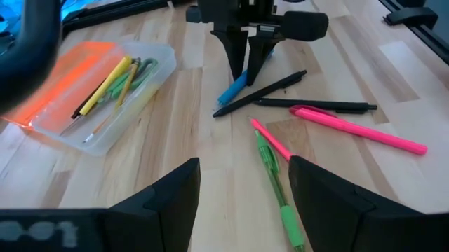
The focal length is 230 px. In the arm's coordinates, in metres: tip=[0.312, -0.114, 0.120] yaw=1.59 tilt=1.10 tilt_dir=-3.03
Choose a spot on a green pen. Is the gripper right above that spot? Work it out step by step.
Green pen: pixel (290, 222)
Spot straight below the gripper: (263, 244)
Error right in the image: about 0.026 m
Error up in the image: about 0.013 m
Image right, in the arm's axes = (cos(yaw), sin(yaw)) = (cos(1.59), sin(1.59)) = (-0.019, 1.000)
Image up, in the arm's axes = (-sin(yaw), cos(yaw)) = (-1.000, -0.019)
Move = error right * image right + error up * image up = 0.026 * (-0.019, 1.000) + 0.013 * (-1.000, -0.019) = (-0.013, 0.026) m
Goal = tip + move = (0.312, -0.114) + (-0.013, 0.026) = (0.299, -0.088) m
Distance to move = sqrt((-0.013)^2 + 0.026^2) = 0.029 m
Lined up (within 0.02 m)? 0.029 >= 0.02, so no
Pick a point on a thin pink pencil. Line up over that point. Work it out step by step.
Thin pink pencil: pixel (281, 149)
Spot straight below the gripper: (263, 244)
Error right in the image: about 0.030 m
Error up in the image: about 0.092 m
Image right, in the arm's axes = (cos(yaw), sin(yaw)) = (cos(1.59), sin(1.59)) = (-0.019, 1.000)
Image up, in the arm's axes = (-sin(yaw), cos(yaw)) = (-1.000, -0.019)
Move = error right * image right + error up * image up = 0.030 * (-0.019, 1.000) + 0.092 * (-1.000, -0.019) = (-0.093, 0.028) m
Goal = tip + move = (0.312, -0.114) + (-0.093, 0.028) = (0.219, -0.086) m
Distance to move = sqrt((-0.093)^2 + 0.028^2) = 0.097 m
Lined up before moving (within 0.02 m)? 0.097 >= 0.02, so no
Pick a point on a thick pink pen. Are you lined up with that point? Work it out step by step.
Thick pink pen: pixel (312, 114)
Spot straight below the gripper: (263, 244)
Error right in the image: about 0.073 m
Error up in the image: about 0.133 m
Image right, in the arm's axes = (cos(yaw), sin(yaw)) = (cos(1.59), sin(1.59)) = (-0.019, 1.000)
Image up, in the arm's axes = (-sin(yaw), cos(yaw)) = (-1.000, -0.019)
Move = error right * image right + error up * image up = 0.073 * (-0.019, 1.000) + 0.133 * (-1.000, -0.019) = (-0.134, 0.070) m
Goal = tip + move = (0.312, -0.114) + (-0.134, 0.070) = (0.178, -0.044) m
Distance to move = sqrt((-0.134)^2 + 0.070^2) = 0.151 m
Lined up (within 0.02 m)? 0.151 >= 0.02, so no
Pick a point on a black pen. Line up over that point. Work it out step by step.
Black pen: pixel (292, 79)
Spot straight below the gripper: (263, 244)
Error right in the image: about 0.062 m
Error up in the image: about 0.202 m
Image right, in the arm's axes = (cos(yaw), sin(yaw)) = (cos(1.59), sin(1.59)) = (-0.019, 1.000)
Image up, in the arm's axes = (-sin(yaw), cos(yaw)) = (-1.000, -0.019)
Move = error right * image right + error up * image up = 0.062 * (-0.019, 1.000) + 0.202 * (-1.000, -0.019) = (-0.203, 0.058) m
Goal = tip + move = (0.312, -0.114) + (-0.203, 0.058) = (0.109, -0.056) m
Distance to move = sqrt((-0.203)^2 + 0.058^2) = 0.211 m
Lined up before moving (within 0.02 m)? 0.211 >= 0.02, so no
